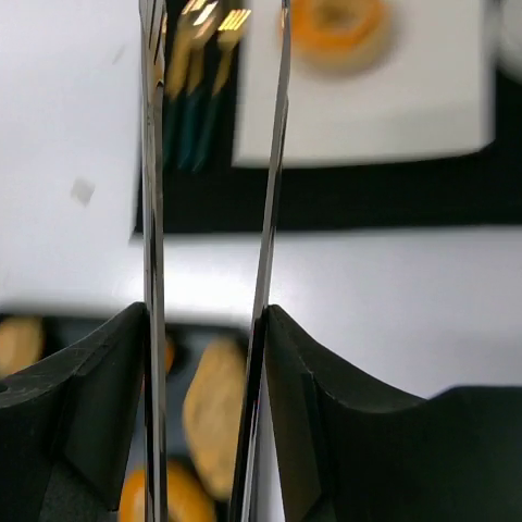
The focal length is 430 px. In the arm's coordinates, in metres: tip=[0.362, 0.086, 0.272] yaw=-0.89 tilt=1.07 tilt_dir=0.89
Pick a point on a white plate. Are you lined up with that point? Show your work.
White plate: pixel (421, 106)
Going straight down, the gripper lands at: (320, 321)
Gap right in the picture ≈ 0.094 m
Gap up in the picture ≈ 0.177 m
Picture right, in the arm's axes = (cos(yaw), sin(yaw)) = (cos(-0.89), sin(-0.89)) = (0.629, -0.777)
Picture up, in the arm's axes = (-sin(yaw), cos(yaw)) = (0.777, 0.629)
Move = gap right × picture right + gap up × picture up = 0.094 × (0.629, -0.777) + 0.177 × (0.777, 0.629) = (0.197, 0.038) m
New position = tip + move = (0.362, 0.086) + (0.197, 0.038) = (0.559, 0.124) m
Distance to move = √(0.197² + 0.038²) = 0.201 m
Lined up (within 0.02 m)? 0.201 ≥ 0.02, so no
